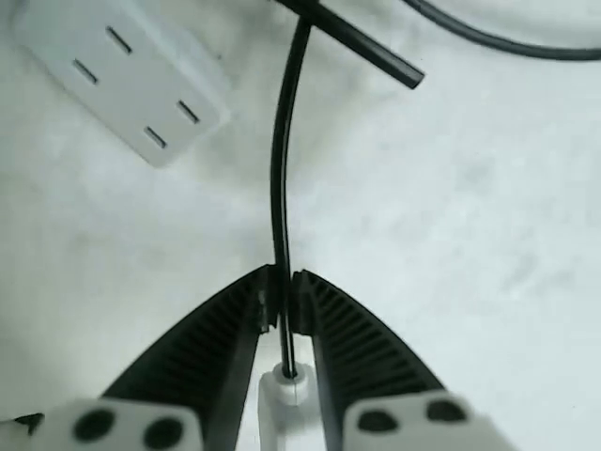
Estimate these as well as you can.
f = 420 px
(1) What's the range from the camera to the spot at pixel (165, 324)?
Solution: The estimated depth of the spot at pixel (165, 324) from the camera is 17.0 cm.
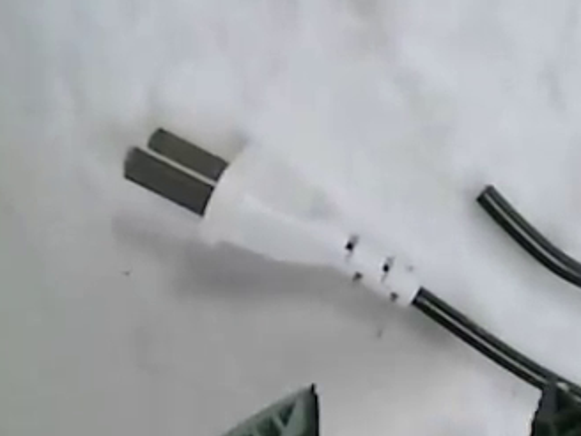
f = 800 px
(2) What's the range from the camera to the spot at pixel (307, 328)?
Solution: The estimated depth of the spot at pixel (307, 328) from the camera is 15.1 cm.
